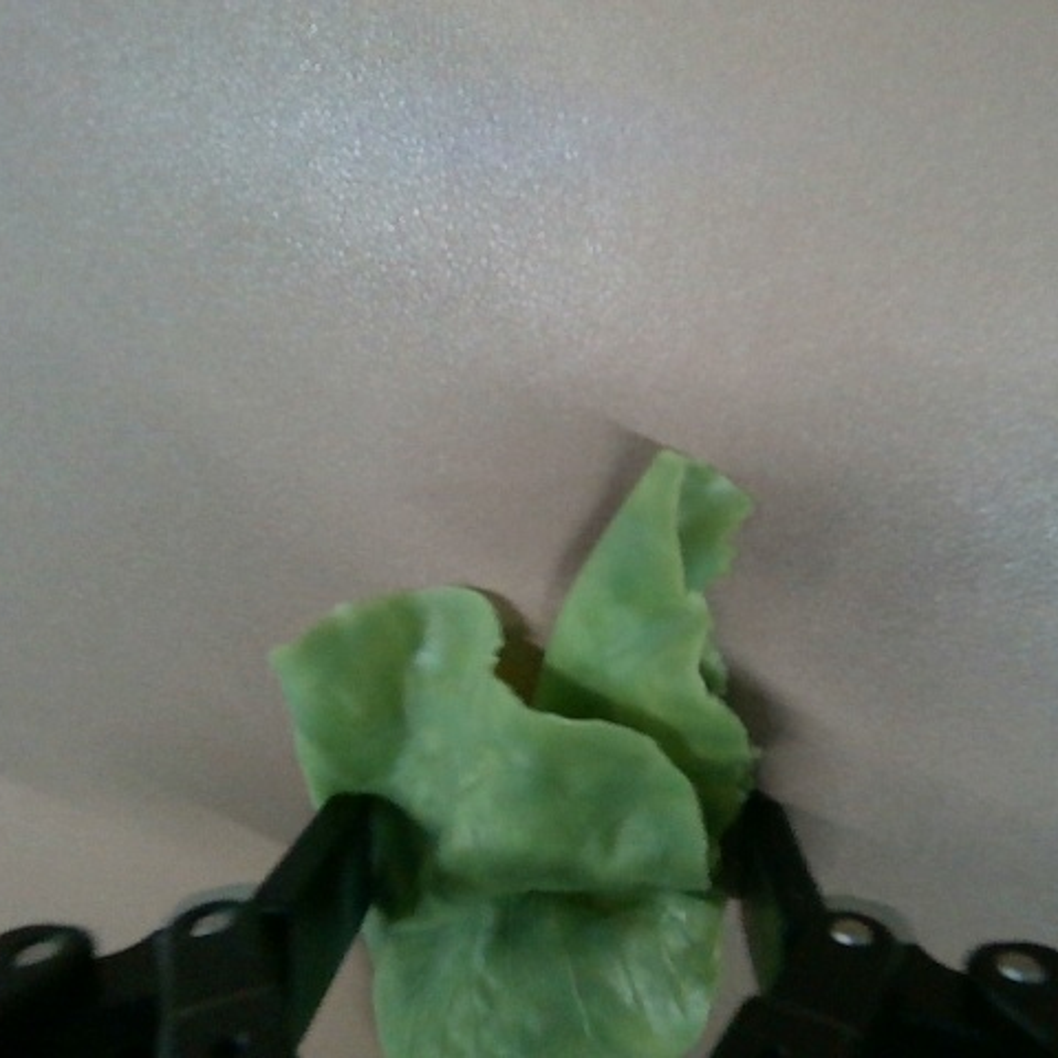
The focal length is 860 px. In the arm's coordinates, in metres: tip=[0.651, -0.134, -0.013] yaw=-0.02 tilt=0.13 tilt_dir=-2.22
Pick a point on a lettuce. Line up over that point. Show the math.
Lettuce: pixel (547, 924)
Going straight down, the gripper lands at: (552, 861)
Offset right in the picture ≈ 0.004 m
Offset up in the picture ≈ 0.010 m (measured parallel to the ground, though from here the point appears below the landing spot)
Picture right, in the arm's axes = (cos(yaw), sin(yaw)) = (cos(-0.02), sin(-0.02)) = (1.000, -0.020)
Picture up, in the arm's axes = (-sin(yaw), cos(yaw)) = (0.020, 1.000)
Move = offset right * picture right + offset up * picture up = 0.004 * (1.000, -0.020) + 0.010 * (0.020, 1.000) = (0.004, 0.010) m
Goal = tip + move = (0.651, -0.134) + (0.004, 0.010) = (0.655, -0.124) m
Length of the move = sqrt(0.004^2 + 0.010^2) = 0.011 m
Already lined up (within 0.02 m)? 0.011 < 0.02, so yes
